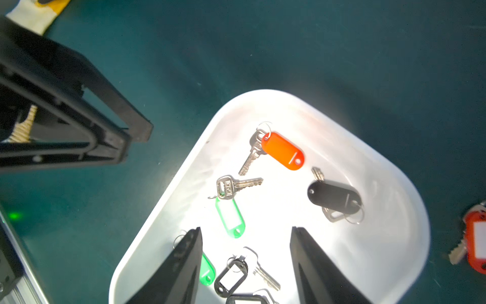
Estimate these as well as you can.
Scanning the photo from its right edge to its left, does the centre come before or after the black-tagged key at (333, 196)?
after

Relative to the black-tagged key at (333, 196), does the gripper go toward or away from it when sliding slightly left in the camera's view?
away from

Working up from the photo's lower edge, would the green-tagged key at (230, 215) be met sooner than the orange-tagged key at (284, 151)?
yes

